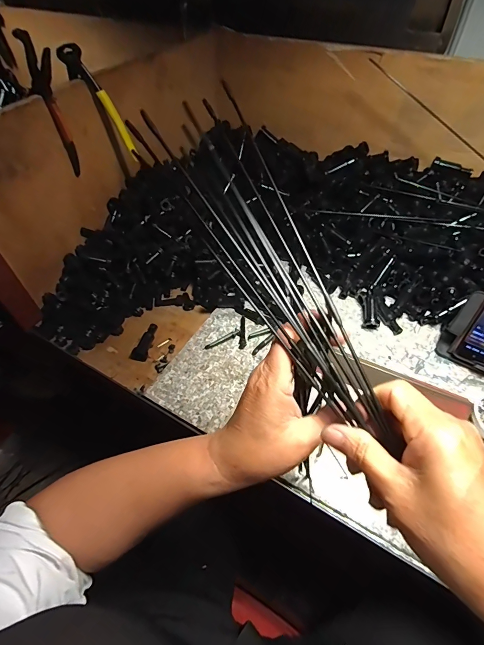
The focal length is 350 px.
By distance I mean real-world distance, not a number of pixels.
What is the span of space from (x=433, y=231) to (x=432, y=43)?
1.153 feet

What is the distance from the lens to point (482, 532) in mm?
163

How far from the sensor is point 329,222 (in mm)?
644

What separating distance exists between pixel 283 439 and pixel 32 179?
1.638 feet

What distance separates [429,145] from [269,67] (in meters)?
0.350

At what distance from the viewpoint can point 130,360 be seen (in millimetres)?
546

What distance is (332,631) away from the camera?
0.501 meters

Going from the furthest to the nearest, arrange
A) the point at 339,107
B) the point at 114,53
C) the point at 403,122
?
the point at 114,53, the point at 339,107, the point at 403,122

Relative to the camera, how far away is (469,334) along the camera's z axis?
0.468m

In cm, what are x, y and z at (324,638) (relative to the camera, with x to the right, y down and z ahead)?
(12.0, 45.8, 50.0)

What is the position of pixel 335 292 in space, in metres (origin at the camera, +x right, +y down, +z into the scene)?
(0.160, -0.052, 0.594)

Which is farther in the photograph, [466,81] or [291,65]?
[291,65]

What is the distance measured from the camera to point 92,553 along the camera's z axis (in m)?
0.284

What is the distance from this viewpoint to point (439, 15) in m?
0.607

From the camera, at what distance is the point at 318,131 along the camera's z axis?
2.434 ft

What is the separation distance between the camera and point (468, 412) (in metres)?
0.430

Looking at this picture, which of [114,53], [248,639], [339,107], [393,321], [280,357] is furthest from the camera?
[114,53]

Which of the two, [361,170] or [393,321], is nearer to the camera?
[393,321]

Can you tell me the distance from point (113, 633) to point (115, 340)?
394mm

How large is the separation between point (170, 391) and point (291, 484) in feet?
0.655

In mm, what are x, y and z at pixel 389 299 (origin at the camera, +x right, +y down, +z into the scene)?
(248, -38, 581)

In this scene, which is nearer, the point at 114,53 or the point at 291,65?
the point at 291,65

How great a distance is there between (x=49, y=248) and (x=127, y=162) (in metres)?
0.200
